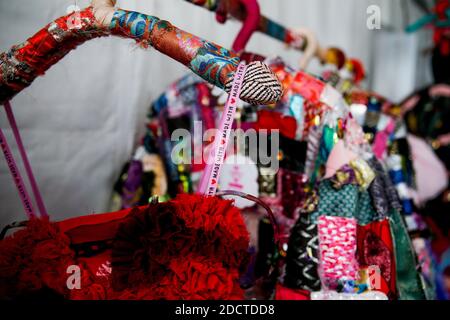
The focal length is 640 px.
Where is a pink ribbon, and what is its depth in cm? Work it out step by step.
Position in the image: (222, 137)
Edges: (205, 194), (243, 63)
Size in the image = √((243 - 205)² + (194 - 63)²) = 136 px
Physical size ≈ 14.0 cm
Depth = focal length × physical size / size in the image = 640 × 14.0 / 136 = 65.9 cm
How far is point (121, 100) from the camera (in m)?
0.883
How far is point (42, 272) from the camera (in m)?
0.630
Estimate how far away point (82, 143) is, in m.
0.809
